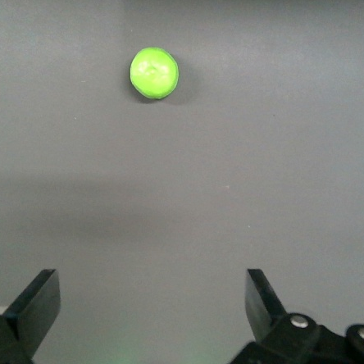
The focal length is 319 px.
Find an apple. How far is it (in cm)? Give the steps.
Location: (154, 73)
Edge pixels: (135, 55), (172, 91)
Span in the image = sqrt((172 - 135)^2 + (91 - 55)^2) = 52 px
Real span ≈ 7.6 cm
Depth = focal length * real span / span in the image = 319 * 7.6 / 52 = 46.6 cm
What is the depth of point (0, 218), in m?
0.593
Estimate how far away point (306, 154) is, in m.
0.550
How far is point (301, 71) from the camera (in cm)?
52.0
